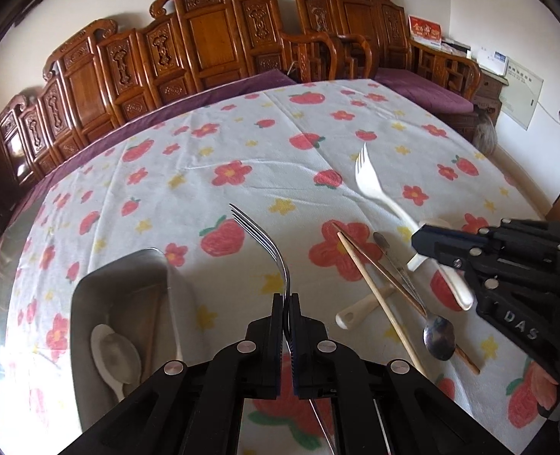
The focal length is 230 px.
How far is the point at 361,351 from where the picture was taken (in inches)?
6.18

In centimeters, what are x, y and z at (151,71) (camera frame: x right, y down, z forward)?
(-62.3, -76.7, 82.4)

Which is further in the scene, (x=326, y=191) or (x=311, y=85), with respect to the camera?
(x=311, y=85)

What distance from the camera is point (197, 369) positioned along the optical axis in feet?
0.226

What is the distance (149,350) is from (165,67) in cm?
119.4

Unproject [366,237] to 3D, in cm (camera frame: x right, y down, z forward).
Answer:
(8.6, 1.0, 22.2)

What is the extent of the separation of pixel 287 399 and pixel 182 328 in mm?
94

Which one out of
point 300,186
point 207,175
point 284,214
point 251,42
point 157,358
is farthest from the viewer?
point 251,42

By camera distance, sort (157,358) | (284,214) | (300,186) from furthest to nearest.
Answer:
(300,186) → (284,214) → (157,358)

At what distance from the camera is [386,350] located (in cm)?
15.4

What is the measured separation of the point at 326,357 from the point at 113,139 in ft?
3.780

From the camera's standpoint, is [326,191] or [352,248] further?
[326,191]

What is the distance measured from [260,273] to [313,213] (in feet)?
0.283

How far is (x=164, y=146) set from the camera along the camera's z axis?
400 millimetres

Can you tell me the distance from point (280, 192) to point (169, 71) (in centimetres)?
107.0

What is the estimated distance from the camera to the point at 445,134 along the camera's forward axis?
344 mm

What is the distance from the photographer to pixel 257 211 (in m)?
0.259

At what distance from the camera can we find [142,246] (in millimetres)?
248

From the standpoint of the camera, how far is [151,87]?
0.870 metres

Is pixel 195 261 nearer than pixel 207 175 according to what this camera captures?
Yes

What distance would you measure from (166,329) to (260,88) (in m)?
0.925

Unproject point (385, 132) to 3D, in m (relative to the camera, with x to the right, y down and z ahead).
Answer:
(0.178, -0.165, 0.346)

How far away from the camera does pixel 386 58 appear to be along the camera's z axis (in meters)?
1.005
